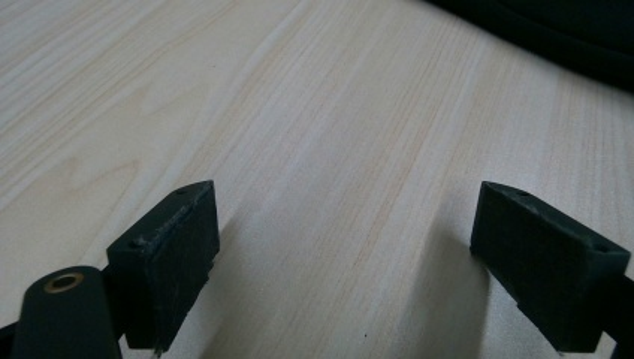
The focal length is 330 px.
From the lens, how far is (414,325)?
0.310ft

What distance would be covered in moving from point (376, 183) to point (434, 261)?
3.2 centimetres

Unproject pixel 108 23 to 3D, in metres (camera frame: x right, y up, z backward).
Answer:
(-0.100, 0.075, -0.154)

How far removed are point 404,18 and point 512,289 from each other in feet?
0.433

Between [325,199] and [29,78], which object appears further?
[29,78]

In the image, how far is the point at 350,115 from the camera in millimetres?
130

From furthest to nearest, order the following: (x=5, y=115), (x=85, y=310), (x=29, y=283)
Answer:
1. (x=5, y=115)
2. (x=29, y=283)
3. (x=85, y=310)

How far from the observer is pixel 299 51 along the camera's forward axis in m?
0.146

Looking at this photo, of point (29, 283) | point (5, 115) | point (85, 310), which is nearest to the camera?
point (85, 310)

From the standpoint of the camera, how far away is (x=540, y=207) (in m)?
0.074

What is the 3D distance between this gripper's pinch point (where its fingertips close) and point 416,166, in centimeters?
3.0

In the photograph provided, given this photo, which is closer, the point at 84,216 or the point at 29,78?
the point at 84,216

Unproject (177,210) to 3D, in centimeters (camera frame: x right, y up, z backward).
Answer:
(-3.2, -0.7, -7.3)

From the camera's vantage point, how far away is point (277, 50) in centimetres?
14.6

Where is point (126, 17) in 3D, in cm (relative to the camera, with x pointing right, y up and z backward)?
(-9.3, 7.9, -15.7)

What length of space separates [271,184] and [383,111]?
0.178 feet

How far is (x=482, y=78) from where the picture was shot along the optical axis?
0.139 meters

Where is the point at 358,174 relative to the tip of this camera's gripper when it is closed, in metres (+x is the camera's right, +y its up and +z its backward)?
(0.005, 0.009, -0.004)

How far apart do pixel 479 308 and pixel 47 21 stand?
219 millimetres

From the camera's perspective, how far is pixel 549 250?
2.68 inches

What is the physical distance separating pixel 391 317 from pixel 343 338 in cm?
1.5

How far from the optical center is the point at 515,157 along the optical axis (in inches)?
4.77

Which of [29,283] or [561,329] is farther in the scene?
[29,283]

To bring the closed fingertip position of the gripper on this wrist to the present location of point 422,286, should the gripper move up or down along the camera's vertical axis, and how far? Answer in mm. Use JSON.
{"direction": "down", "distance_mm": 25}

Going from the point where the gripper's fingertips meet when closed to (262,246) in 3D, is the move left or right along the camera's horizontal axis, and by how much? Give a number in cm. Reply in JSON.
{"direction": "left", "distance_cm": 2.7}

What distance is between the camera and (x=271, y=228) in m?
0.108

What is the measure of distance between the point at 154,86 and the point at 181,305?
0.101 metres
